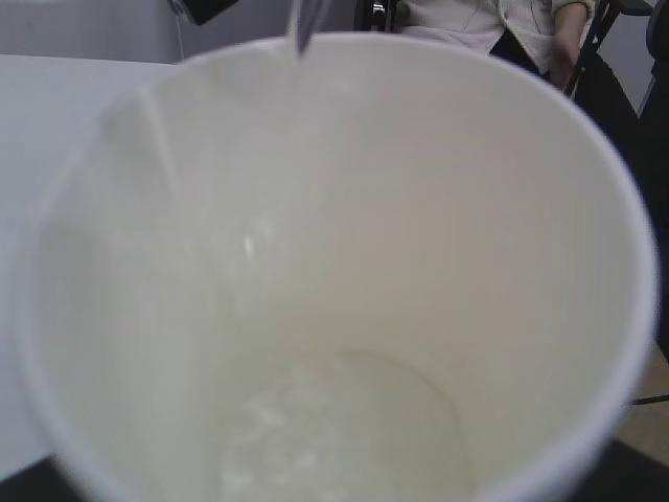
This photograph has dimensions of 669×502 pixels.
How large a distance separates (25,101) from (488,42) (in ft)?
2.969

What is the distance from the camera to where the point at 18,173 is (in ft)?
1.305

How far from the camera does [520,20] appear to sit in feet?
3.555

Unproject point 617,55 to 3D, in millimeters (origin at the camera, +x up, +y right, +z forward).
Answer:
(487, 774, 1422)

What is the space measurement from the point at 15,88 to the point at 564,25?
3.252ft

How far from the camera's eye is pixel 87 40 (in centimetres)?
89.9

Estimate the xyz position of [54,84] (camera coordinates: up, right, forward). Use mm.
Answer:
(148, -276, 513)

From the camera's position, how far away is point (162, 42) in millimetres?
1202

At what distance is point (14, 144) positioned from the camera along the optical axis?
42.8 centimetres

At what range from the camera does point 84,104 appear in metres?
0.487

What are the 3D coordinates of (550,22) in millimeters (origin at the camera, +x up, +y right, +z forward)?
(445, 454, 1093)

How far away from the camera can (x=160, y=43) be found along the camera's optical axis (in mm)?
1191

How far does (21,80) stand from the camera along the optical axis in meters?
0.516

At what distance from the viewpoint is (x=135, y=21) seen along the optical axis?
105.5 cm
